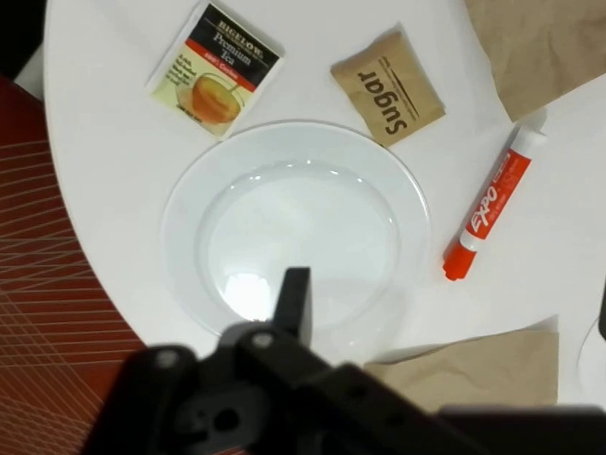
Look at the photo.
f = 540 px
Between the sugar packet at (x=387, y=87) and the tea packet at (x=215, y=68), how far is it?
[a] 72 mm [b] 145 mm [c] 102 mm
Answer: [c]
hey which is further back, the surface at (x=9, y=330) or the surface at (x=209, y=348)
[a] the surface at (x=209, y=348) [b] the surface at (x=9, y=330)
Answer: [b]
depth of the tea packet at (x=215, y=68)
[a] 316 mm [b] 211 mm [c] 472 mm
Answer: [a]
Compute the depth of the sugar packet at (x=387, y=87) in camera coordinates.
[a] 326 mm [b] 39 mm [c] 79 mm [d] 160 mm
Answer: [a]
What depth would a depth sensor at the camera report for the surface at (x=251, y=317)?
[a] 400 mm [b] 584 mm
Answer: [a]
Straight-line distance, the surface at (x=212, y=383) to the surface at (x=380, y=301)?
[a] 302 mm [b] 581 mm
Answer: [a]
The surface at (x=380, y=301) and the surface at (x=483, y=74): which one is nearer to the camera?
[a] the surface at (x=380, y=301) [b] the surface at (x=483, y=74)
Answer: [b]
